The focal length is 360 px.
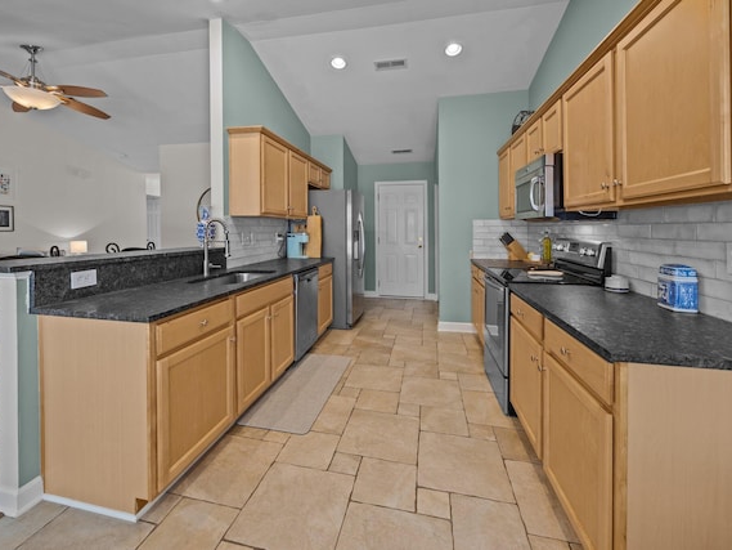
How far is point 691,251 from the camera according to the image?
1.67 m

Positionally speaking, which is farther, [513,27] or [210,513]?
[513,27]

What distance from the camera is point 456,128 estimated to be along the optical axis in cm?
457

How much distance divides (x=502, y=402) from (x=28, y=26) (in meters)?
5.35

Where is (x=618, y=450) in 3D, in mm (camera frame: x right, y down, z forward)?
(738, 514, 1099)

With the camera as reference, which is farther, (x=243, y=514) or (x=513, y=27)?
(x=513, y=27)

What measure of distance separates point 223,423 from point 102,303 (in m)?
0.91

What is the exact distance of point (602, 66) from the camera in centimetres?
182

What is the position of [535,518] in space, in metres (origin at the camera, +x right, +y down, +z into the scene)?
(0.72, 1.04, 1.59)

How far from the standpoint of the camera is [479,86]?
4.39m

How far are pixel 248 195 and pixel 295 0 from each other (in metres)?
1.76

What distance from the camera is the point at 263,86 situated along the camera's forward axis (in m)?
4.07

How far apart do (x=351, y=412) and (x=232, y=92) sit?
9.98 feet

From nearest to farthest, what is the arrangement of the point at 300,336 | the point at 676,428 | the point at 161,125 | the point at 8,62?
the point at 676,428, the point at 300,336, the point at 8,62, the point at 161,125

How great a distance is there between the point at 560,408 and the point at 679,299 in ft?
2.28

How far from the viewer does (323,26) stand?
12.1 feet

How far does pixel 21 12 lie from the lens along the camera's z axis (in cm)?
314

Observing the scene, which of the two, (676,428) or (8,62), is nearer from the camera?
(676,428)

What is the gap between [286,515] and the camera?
158cm

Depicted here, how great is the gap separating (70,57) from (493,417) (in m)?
5.63

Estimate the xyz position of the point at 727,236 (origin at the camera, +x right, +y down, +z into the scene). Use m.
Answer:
(1.41, -0.15, 1.48)

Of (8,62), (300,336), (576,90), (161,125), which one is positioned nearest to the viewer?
(576,90)

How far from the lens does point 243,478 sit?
1.82 meters
